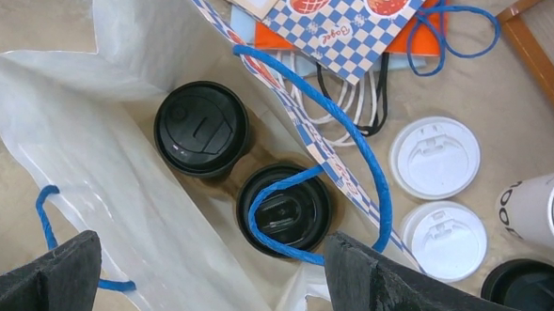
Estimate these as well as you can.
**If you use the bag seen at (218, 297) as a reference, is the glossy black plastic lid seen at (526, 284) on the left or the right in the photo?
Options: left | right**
right

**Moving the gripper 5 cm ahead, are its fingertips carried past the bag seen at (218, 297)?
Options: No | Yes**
No

